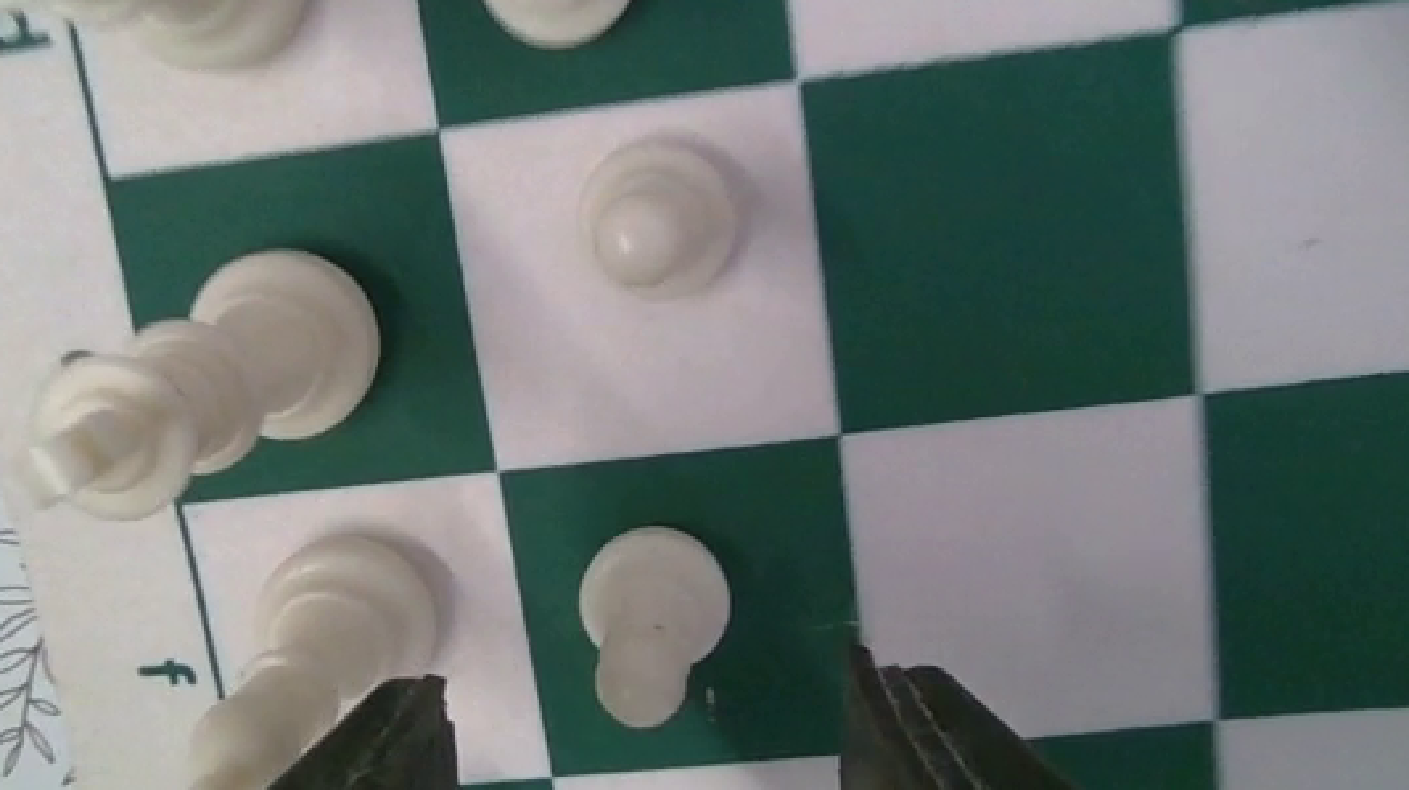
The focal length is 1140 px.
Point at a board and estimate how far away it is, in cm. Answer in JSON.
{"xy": [1003, 220], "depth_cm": 11.5}
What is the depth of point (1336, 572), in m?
0.119
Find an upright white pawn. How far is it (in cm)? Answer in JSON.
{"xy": [654, 616], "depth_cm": 11.5}
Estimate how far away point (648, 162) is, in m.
0.111
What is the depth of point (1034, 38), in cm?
11.1
